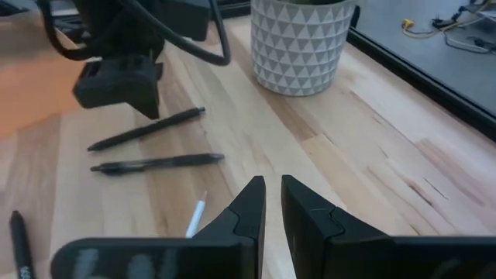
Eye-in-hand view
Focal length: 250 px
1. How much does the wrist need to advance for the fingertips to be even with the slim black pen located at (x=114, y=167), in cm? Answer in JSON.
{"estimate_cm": 14.4}
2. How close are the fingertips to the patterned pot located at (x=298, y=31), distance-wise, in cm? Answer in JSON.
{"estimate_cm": 23.9}
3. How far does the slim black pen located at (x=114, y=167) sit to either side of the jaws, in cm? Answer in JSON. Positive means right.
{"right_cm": -15.4}
